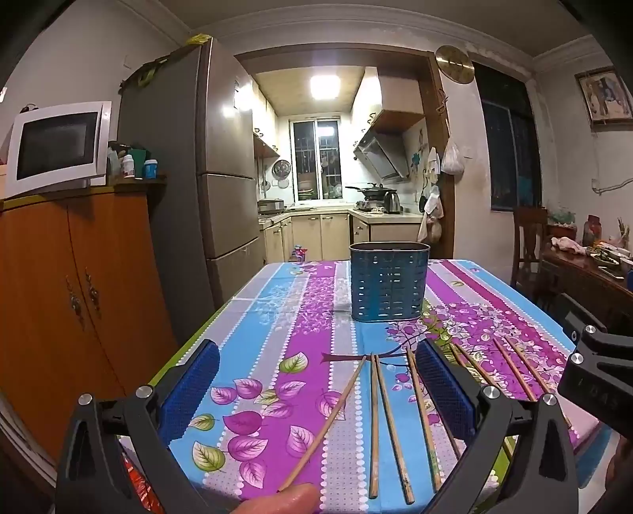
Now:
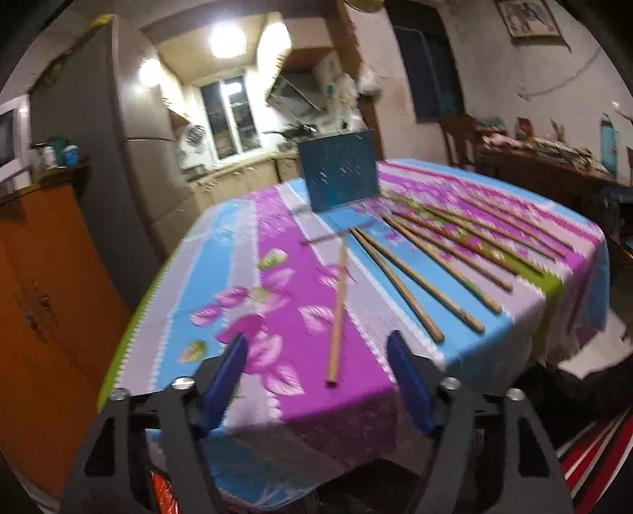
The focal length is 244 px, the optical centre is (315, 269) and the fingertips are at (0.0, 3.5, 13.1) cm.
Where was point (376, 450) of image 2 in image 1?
out of view
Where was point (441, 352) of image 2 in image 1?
[368, 505]
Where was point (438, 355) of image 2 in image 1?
[364, 505]
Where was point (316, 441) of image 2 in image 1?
out of view
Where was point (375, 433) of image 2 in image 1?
out of view
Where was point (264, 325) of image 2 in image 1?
[261, 427]
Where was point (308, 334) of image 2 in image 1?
[286, 450]
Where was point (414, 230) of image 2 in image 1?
[423, 377]
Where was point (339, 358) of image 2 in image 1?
[295, 477]
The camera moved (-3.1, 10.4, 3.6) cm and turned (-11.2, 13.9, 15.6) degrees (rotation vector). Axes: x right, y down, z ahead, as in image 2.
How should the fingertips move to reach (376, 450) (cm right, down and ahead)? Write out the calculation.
In image 1: out of view, so can't triangulate
Depth by eye ≈ 15.2 cm
Right of the camera ≈ 4.8 cm
Down from the camera ≈ 14.6 cm
From the fingertips = (right, down, depth) − fingertips = (4.8, 14.6, 15.2) − (0.0, 3.5, 13.1) = (4.8, 11.1, 2.1) cm
Between the fingers? no
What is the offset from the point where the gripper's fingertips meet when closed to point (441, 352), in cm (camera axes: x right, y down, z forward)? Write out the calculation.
In image 1: (368, 505)
Lens distortion: too large to triangulate
Depth by eye ≈ 14.9 cm
Right of the camera ≈ 8.9 cm
Down from the camera ≈ 5.9 cm
From the fingertips = (right, down, depth) − fingertips = (8.9, 5.9, 14.9) − (0.0, 3.5, 13.1) = (8.9, 2.4, 1.8) cm
Between the fingers? no
